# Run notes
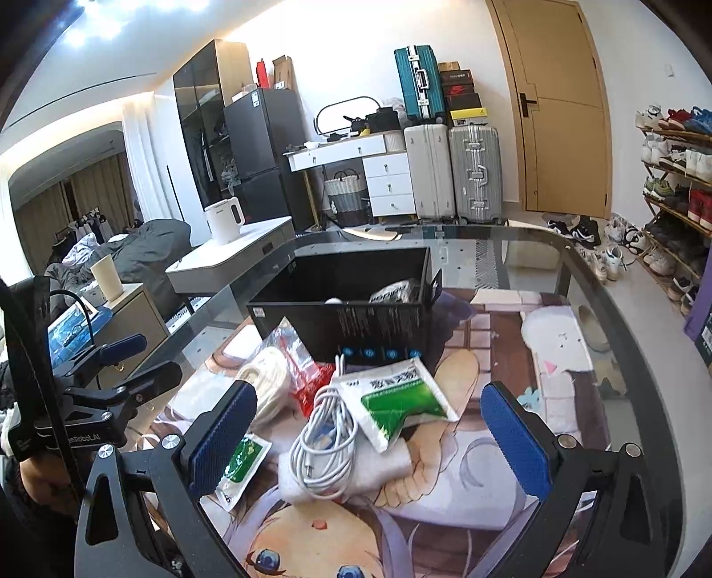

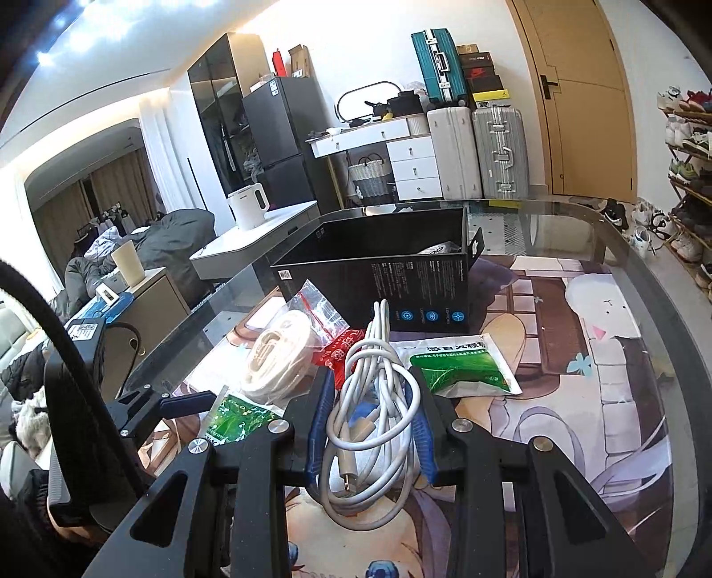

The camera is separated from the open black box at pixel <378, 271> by 21.2 cm.
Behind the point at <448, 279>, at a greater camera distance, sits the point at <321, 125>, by 189.6 cm.
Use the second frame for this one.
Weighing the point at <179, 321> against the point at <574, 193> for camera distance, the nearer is the point at <179, 321>.
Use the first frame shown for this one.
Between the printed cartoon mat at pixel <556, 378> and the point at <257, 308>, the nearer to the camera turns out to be the printed cartoon mat at pixel <556, 378>.
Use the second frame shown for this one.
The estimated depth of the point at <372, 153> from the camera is 210.8 cm.
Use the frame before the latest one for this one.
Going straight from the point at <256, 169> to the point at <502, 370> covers 253.5 cm.
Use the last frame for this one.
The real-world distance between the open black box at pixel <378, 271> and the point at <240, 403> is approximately 15.2 cm.
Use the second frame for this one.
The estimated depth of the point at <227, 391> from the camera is 22.4 cm.
